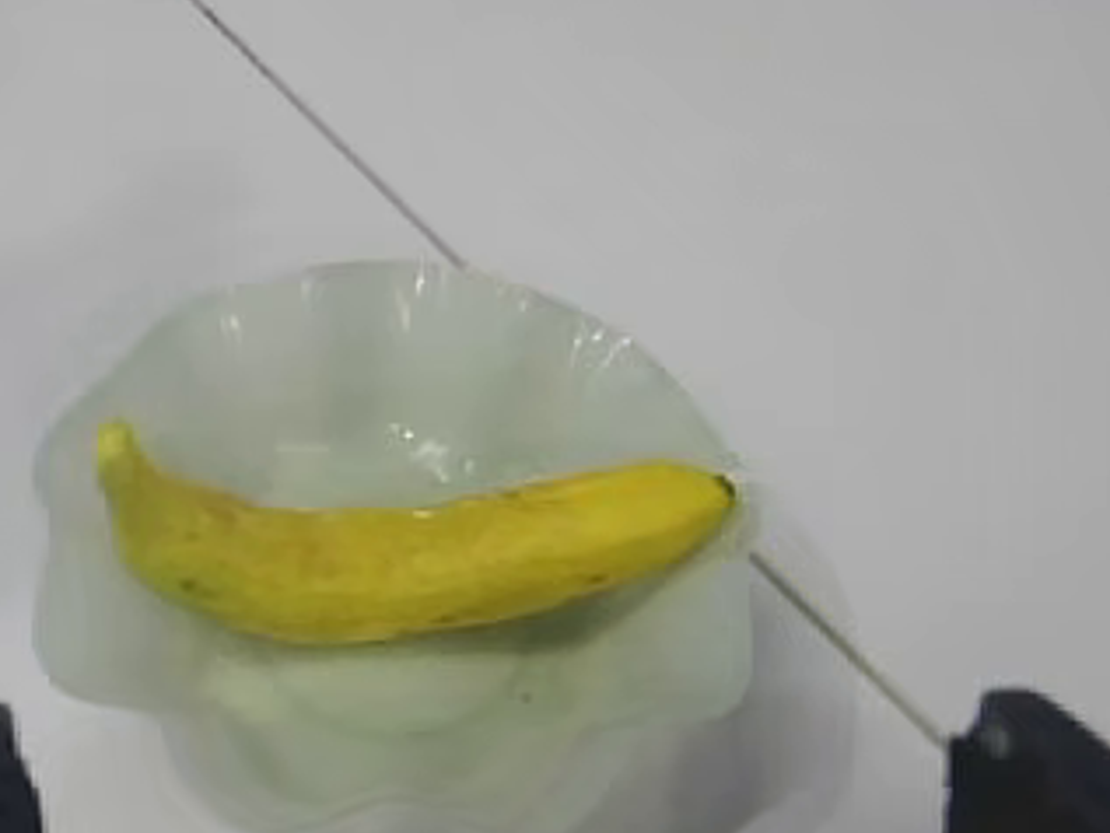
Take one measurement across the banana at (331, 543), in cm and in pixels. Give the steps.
True size ≈ 16.1 cm
Endpoints: (113, 529), (669, 567)
Apparent size = √((669 − 113)² + (567 − 529)²) = 557 px
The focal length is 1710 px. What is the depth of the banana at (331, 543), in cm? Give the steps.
Depth = focal length × true size / apparent size = 1710 × 16.1 / 557 = 49.4 cm
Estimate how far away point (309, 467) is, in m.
0.54
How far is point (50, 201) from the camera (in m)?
0.65
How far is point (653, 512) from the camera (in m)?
0.50
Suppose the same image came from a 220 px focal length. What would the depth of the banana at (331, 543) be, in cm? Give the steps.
Depth = focal length × true size / apparent size = 220 × 16.1 / 557 = 6.4 cm
